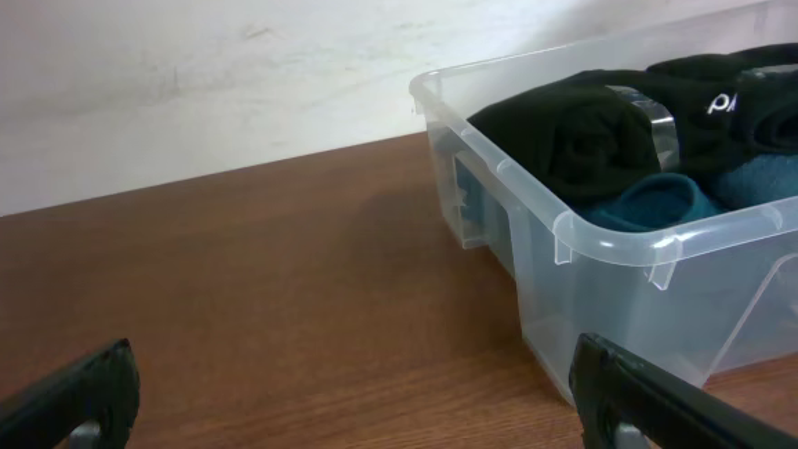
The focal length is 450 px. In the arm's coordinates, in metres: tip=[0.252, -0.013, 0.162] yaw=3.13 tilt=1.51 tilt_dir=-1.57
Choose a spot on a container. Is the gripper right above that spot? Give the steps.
Container: pixel (577, 234)
Going straight down, the gripper lands: below the image
Gap right in the image ≈ 0.087 m
Gap up in the image ≈ 0.090 m
Image right, in the arm's axes = (cos(yaw), sin(yaw)) = (cos(3.13), sin(3.13)) = (-1.000, 0.012)
Image up, in the arm's axes = (-sin(yaw), cos(yaw)) = (-0.012, -1.000)
Move = gap right × image right + gap up × image up = 0.087 × (-1.000, 0.012) + 0.090 × (-0.012, -1.000) = (-0.088, -0.089) m
Target = tip + move = (0.252, -0.013) + (-0.088, -0.089) = (0.164, -0.102) m
Length of the move = √((-0.088)² + (-0.089)²) = 0.125 m
Lined up (within 0.02 m)? 0.125 ≥ 0.02, so no
